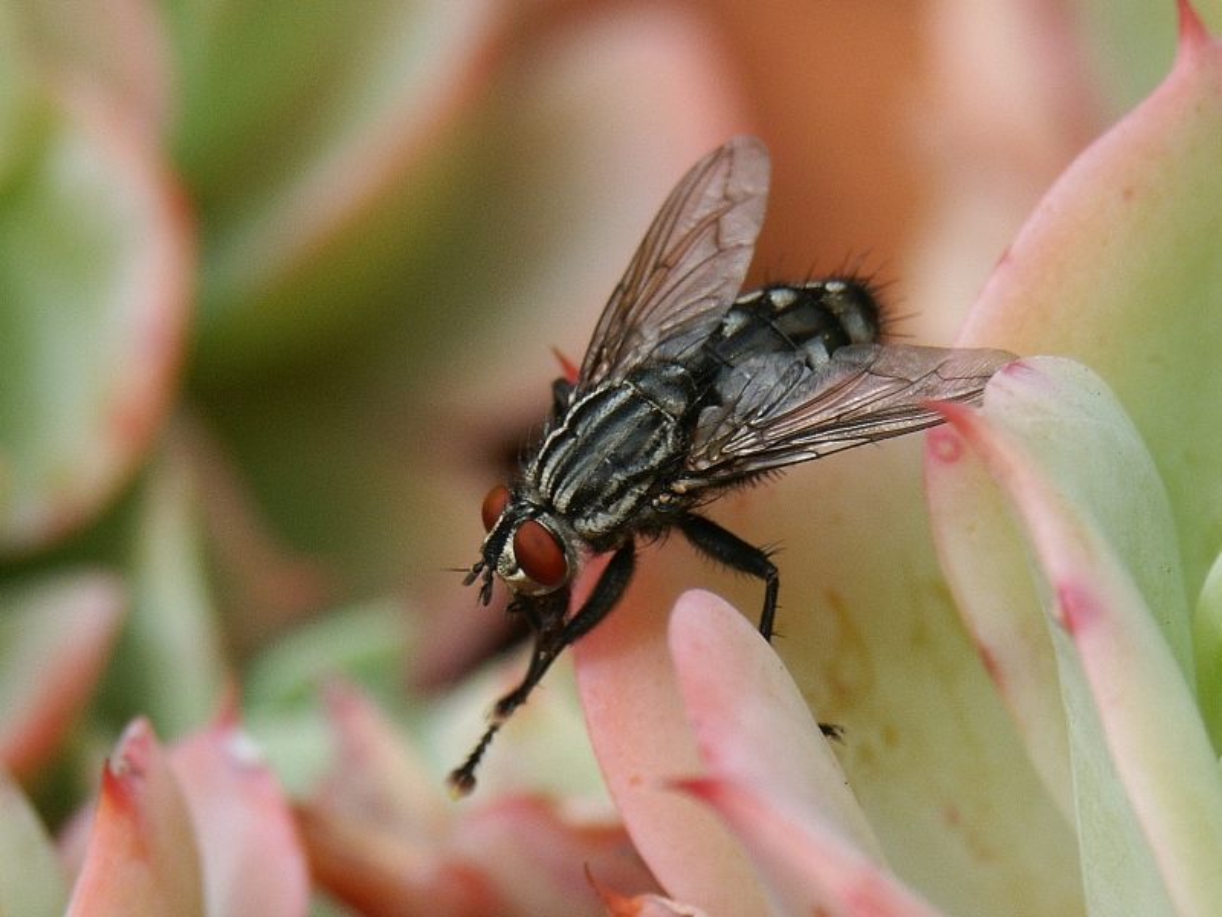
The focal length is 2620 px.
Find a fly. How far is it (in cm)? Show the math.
Pixel: (692, 413)
Edges: (449, 784), (821, 280)
Apparent span = sqrt((821 - 449)**2 + (784 - 280)**2) = 626 px
True span ~ 1.8 cm
Distance = focal length * true span / apparent span = 2620 * 1.8 / 626 = 7.5 cm
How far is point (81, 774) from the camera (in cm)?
8.5
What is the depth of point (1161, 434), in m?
0.064
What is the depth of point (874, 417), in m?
0.066
